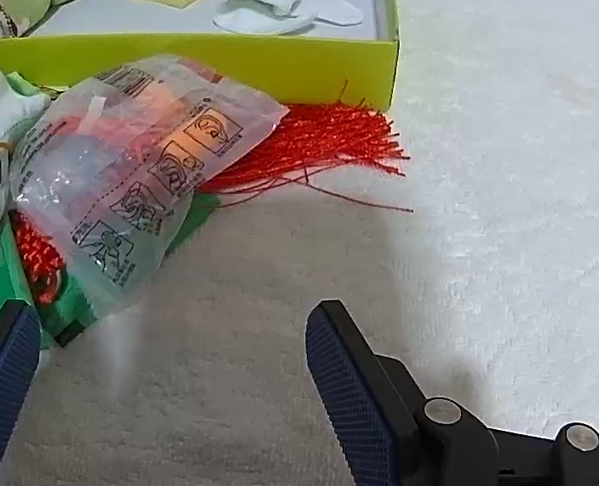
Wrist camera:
- Tell me the distance from the viewpoint to pixel (314, 265). A rough figure will do. Don't use digits.
- six inches
- Tell me the distance from the viewpoint to pixel (388, 64). A rough figure will do. Don't use digits.
- seven inches
- Tell me the distance from the viewpoint to pixel (147, 240). A rough figure will do. Don't use digits.
- six inches
- Tell me the distance from the viewpoint to pixel (250, 115). A rough figure will do. Don't use digits.
- six inches
